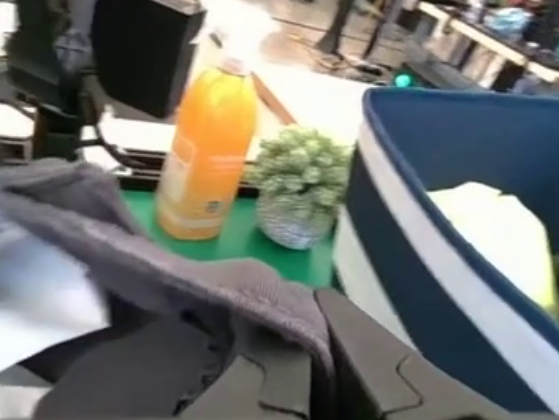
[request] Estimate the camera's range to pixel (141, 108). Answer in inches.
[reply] 102.7 inches
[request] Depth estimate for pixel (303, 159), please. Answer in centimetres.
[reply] 57.3 centimetres
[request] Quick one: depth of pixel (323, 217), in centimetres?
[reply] 59.4 centimetres
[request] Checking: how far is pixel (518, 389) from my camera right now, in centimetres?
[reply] 25.9 centimetres
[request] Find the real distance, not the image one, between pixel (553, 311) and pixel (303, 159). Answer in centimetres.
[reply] 28.2 centimetres
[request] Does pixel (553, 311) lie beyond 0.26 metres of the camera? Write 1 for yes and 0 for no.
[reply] 1
